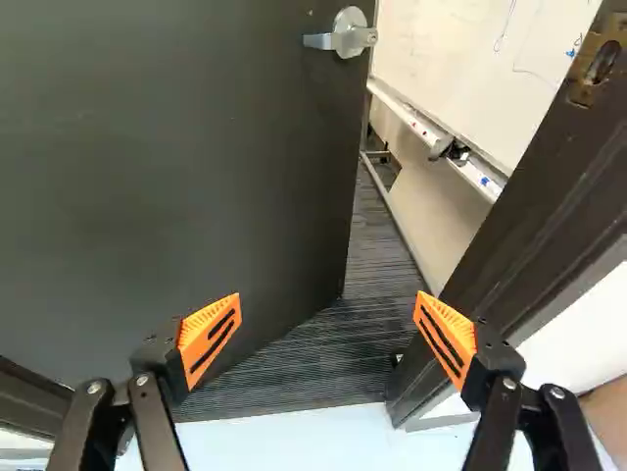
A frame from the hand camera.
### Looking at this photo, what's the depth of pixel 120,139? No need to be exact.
14in

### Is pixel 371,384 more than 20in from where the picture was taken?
yes

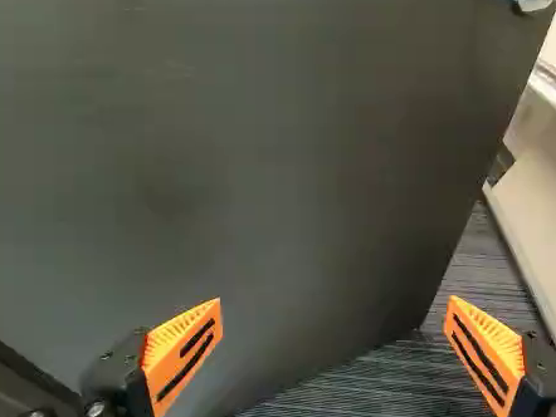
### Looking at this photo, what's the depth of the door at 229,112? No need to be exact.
14in

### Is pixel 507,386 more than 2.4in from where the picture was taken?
yes

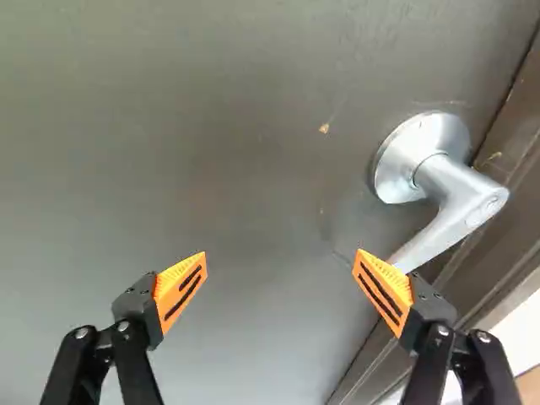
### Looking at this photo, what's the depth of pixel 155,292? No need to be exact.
5in

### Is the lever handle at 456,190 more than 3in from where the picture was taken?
yes

